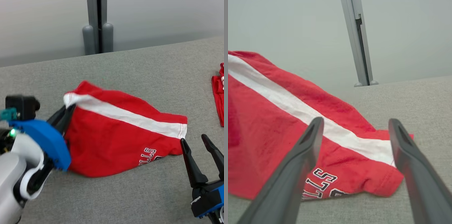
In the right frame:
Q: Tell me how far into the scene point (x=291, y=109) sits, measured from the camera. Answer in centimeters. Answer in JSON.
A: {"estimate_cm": 24.2}
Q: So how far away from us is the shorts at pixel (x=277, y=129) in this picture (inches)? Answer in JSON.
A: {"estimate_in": 9.2}
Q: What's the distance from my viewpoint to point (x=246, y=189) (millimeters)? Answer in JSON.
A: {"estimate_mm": 228}
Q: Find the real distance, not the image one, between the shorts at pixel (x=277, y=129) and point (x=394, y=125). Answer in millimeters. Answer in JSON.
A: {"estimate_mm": 181}
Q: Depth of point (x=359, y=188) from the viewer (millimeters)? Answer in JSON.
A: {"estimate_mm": 180}
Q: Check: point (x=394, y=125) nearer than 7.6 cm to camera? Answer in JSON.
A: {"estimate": false}
